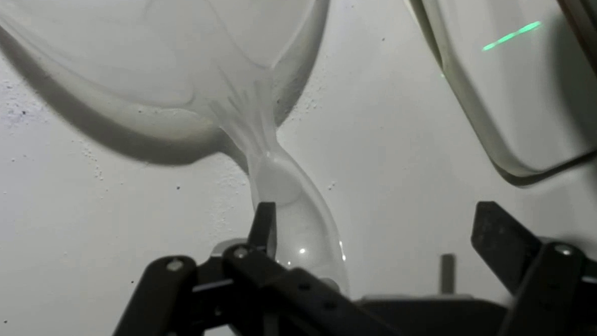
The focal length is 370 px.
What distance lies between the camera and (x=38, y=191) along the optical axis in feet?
0.67

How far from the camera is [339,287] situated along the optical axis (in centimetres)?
20.0

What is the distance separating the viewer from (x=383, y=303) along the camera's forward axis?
3.71 inches

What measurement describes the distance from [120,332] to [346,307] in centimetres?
5.1

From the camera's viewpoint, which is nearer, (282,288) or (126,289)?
(282,288)

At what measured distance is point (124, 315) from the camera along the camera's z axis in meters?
0.09

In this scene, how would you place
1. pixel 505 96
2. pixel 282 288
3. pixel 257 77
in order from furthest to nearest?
pixel 505 96, pixel 257 77, pixel 282 288

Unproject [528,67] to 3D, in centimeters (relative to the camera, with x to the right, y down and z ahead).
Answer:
(12.7, -5.5, 20.0)

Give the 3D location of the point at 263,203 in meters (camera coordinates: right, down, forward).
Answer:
(-0.014, 0.014, 0.152)

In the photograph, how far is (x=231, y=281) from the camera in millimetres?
109

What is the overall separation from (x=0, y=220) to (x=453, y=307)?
23.0 cm

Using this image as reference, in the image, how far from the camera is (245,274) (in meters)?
0.10

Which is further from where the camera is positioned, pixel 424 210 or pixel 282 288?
pixel 424 210

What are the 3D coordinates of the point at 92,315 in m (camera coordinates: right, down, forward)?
(-0.113, 0.082, 0.207)

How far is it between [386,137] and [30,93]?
19.0 centimetres

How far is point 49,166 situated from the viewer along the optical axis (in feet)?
0.66

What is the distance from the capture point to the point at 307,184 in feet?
0.65

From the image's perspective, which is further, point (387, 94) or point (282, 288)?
point (387, 94)

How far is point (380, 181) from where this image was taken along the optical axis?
198 mm

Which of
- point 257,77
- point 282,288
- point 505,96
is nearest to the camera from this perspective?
point 282,288

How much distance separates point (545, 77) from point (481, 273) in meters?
0.11

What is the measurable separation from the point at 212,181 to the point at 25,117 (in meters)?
0.10

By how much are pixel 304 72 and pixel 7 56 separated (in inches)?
6.14
